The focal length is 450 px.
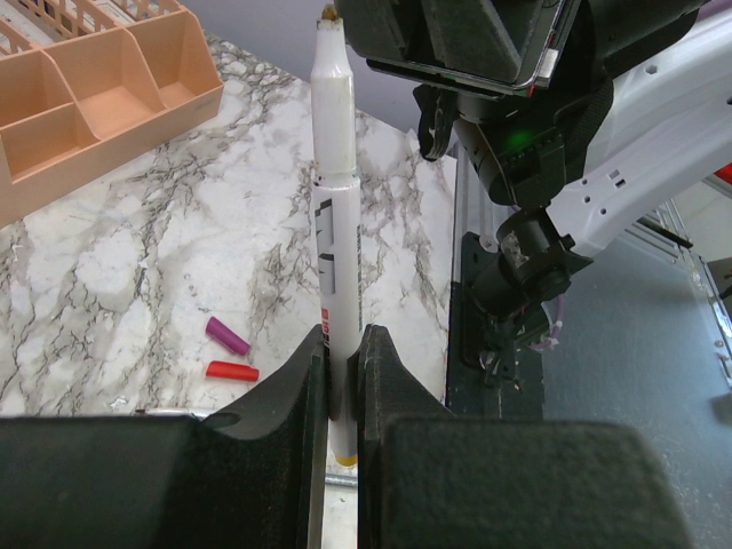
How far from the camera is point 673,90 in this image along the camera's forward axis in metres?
0.260

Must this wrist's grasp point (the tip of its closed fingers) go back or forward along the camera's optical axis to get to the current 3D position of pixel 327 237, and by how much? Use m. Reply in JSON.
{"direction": "back", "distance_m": 0.054}

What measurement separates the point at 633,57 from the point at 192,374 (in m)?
0.361

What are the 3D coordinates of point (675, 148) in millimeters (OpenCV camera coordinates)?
(250, -109, 364)

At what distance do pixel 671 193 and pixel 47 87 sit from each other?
0.535 meters

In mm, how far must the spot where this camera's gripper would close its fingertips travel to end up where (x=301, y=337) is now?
277

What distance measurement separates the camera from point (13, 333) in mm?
317

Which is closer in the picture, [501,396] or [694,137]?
[694,137]

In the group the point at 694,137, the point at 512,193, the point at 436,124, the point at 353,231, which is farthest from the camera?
the point at 694,137

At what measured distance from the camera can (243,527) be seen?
54mm

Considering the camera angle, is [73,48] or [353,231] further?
[73,48]

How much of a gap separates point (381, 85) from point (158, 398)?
1.724 feet

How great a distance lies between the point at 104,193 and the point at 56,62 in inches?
4.33

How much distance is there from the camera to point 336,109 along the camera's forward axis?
3.22 inches

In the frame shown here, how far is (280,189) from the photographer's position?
19.91 inches

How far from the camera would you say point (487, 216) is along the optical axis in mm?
645

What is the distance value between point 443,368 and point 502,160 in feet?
0.888

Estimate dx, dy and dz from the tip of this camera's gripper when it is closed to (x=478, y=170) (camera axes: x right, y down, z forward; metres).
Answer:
(0.076, -0.088, 0.137)

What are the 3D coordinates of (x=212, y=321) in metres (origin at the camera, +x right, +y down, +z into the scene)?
(-0.133, 0.035, 0.376)

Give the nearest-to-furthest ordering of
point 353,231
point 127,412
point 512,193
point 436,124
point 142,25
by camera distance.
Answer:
point 353,231
point 436,124
point 512,193
point 127,412
point 142,25

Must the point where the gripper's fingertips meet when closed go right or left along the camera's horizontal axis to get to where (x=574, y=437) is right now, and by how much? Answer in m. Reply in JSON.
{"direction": "right", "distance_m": 0.023}

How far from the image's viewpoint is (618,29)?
20.2 cm

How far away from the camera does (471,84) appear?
14.1cm

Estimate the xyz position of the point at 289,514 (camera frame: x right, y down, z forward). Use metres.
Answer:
(-0.012, 0.035, 0.067)

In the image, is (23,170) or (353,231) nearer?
(353,231)

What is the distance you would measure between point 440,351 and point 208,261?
253 millimetres

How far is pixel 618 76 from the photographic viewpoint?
0.792ft
